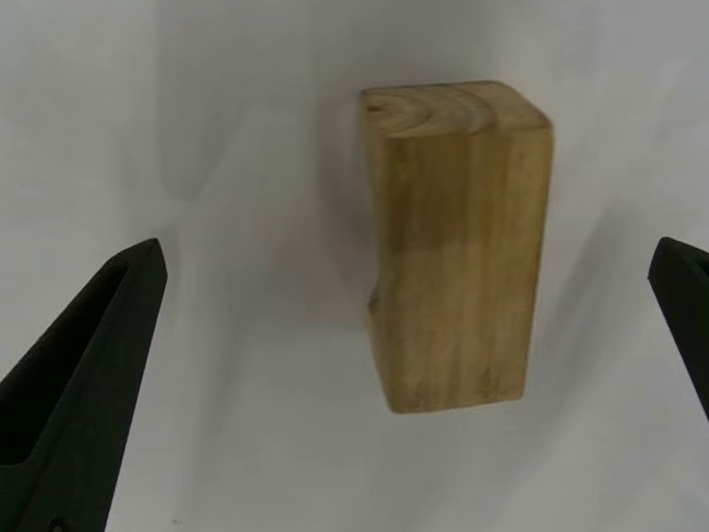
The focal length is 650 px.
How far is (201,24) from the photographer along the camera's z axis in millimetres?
122

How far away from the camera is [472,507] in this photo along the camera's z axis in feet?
0.659

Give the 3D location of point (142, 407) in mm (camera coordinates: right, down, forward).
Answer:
(-54, 36, 165)

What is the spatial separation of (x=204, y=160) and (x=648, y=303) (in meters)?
0.117

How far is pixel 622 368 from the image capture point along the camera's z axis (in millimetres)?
178

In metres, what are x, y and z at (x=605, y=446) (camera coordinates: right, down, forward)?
(0.077, 0.055, 0.194)

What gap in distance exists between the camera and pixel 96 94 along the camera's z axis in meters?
0.126

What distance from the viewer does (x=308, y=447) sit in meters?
0.179

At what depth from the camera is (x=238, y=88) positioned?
0.129 meters

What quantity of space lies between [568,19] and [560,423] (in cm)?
11.2

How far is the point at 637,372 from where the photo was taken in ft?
0.590

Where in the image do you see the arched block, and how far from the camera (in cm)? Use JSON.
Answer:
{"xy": [459, 245], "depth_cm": 11.5}

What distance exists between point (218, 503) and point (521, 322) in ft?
0.365

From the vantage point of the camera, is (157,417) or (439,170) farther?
(157,417)

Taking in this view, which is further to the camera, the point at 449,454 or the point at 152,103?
the point at 449,454

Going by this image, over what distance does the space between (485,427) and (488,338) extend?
0.216ft

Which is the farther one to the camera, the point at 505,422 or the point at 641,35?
the point at 505,422

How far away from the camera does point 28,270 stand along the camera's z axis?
0.143 meters
